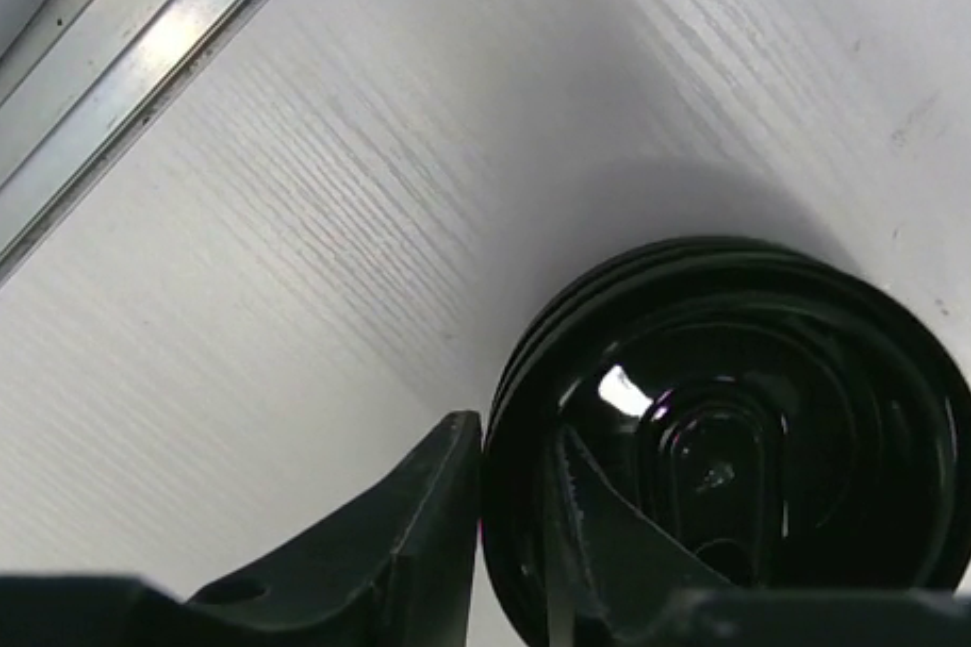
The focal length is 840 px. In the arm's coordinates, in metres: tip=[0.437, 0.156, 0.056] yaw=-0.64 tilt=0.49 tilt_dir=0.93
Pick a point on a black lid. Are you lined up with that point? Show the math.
Black lid: at (756, 439)
Spot straight below the gripper: (510, 437)
Gap right in the image: about 0.045 m
Gap up in the image: about 0.000 m
Image right, in the arm's axes = (cos(yaw), sin(yaw)) = (cos(-0.64), sin(-0.64)) = (0.802, -0.597)
Image up, in the arm's axes = (-sin(yaw), cos(yaw)) = (0.597, 0.802)
Move = gap right * image right + gap up * image up = 0.045 * (0.802, -0.597) + 0.000 * (0.597, 0.802) = (0.036, -0.027) m
Target = tip + move = (0.437, 0.156) + (0.036, -0.027) = (0.473, 0.129) m
Length of the move = sqrt(0.036^2 + (-0.027)^2) = 0.045 m
Lined up (within 0.02 m)? 0.045 >= 0.02, so no
